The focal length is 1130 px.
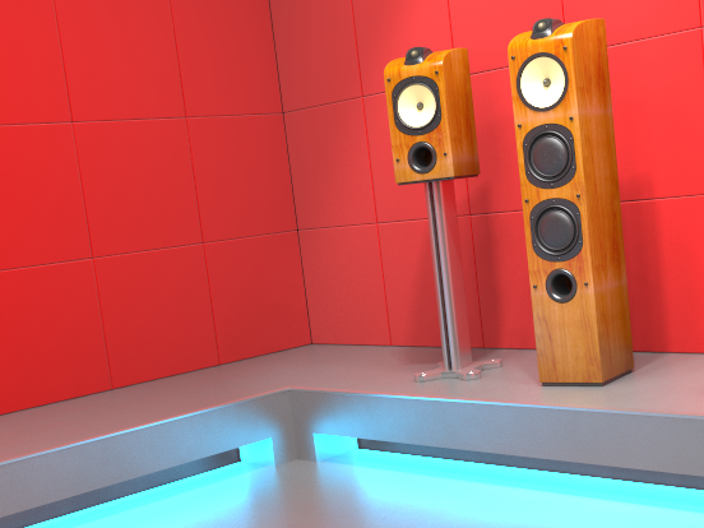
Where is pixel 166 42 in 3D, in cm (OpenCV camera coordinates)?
(-72, -86, 453)

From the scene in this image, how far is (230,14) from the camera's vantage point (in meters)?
4.74

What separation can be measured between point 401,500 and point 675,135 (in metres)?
1.43

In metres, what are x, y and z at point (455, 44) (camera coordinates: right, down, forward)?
(0.38, -0.79, 4.15)

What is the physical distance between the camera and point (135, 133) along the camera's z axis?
4.42 m

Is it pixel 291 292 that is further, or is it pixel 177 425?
pixel 291 292

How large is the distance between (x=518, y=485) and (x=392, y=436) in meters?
0.48

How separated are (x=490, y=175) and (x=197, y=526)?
1695mm

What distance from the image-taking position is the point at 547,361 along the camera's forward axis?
330cm

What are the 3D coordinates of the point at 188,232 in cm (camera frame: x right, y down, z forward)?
(-65, -12, 455)

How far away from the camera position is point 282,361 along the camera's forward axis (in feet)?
14.8

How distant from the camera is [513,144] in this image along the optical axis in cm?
401

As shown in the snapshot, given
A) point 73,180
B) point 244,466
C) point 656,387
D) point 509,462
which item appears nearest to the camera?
point 656,387

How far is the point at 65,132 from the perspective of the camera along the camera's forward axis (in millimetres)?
4218

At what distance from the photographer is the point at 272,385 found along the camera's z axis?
394 cm

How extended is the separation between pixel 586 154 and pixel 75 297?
79.1 inches

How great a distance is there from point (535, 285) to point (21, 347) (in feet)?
6.20

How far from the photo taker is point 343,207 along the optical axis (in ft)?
15.4

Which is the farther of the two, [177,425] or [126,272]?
[126,272]

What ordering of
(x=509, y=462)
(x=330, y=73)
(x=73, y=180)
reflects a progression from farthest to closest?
1. (x=330, y=73)
2. (x=73, y=180)
3. (x=509, y=462)

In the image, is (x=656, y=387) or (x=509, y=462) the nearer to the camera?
(x=656, y=387)

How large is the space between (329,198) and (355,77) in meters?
0.52

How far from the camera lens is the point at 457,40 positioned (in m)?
4.14
